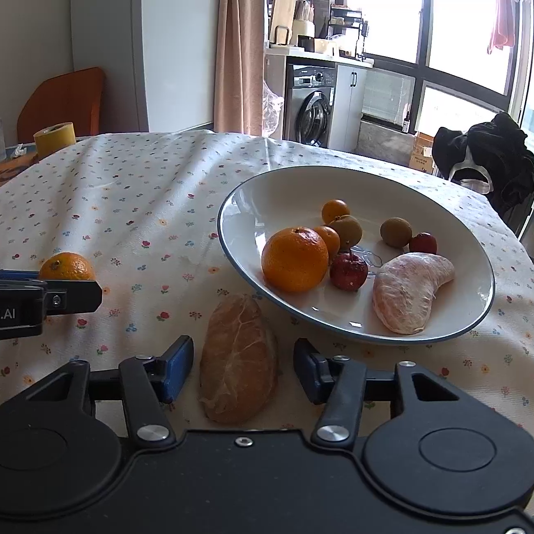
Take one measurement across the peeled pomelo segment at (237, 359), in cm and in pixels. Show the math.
Physical size ≈ 4.1 cm
Edge pixels: (200, 359), (278, 360)
Apparent size = √((278 - 200)² + (360 - 359)²) = 78 px
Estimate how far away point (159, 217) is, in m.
0.264
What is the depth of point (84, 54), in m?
0.881
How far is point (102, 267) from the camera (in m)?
0.217
